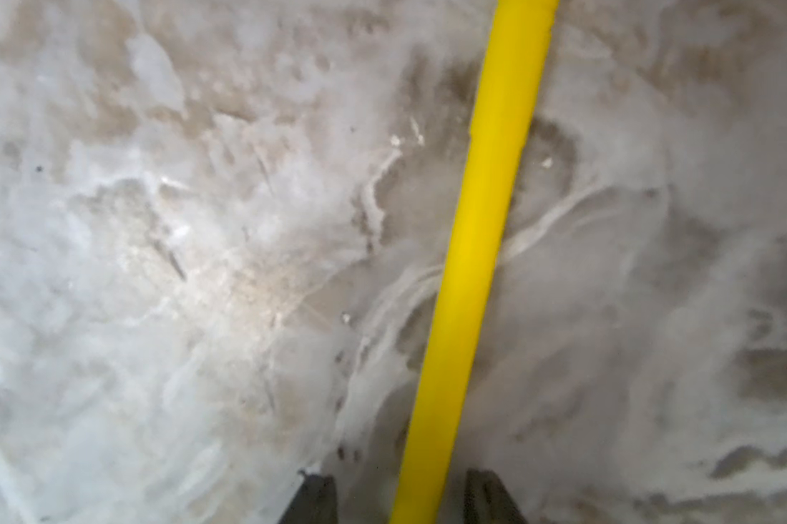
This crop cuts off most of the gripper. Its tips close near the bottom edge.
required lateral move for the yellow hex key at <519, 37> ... right
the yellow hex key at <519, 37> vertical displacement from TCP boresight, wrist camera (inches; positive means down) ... -3
